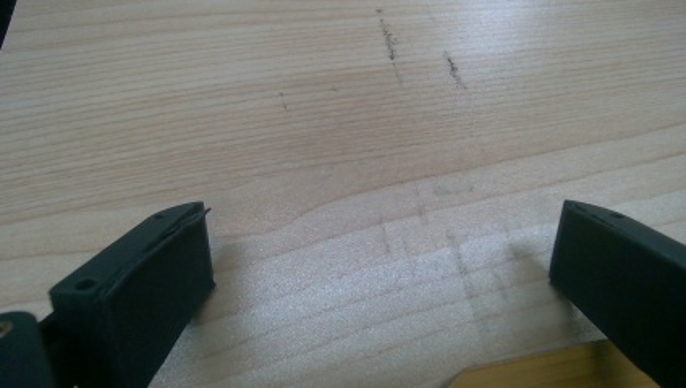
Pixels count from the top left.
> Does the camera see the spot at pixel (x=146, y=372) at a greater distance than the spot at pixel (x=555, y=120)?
No.
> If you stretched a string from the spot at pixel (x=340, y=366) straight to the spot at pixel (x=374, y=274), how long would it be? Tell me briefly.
1.0 inches or so.
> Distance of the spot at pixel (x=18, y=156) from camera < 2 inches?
No.
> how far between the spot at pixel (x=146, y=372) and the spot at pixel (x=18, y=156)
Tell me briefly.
Around 4.0 inches, point to point.
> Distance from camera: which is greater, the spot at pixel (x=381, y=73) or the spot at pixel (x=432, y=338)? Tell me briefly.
Farther: the spot at pixel (x=381, y=73)
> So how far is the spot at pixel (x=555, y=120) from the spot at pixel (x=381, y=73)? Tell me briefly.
Somewhere around 2.5 inches.
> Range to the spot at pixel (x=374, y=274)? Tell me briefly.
Somewhere near 3.9 inches.
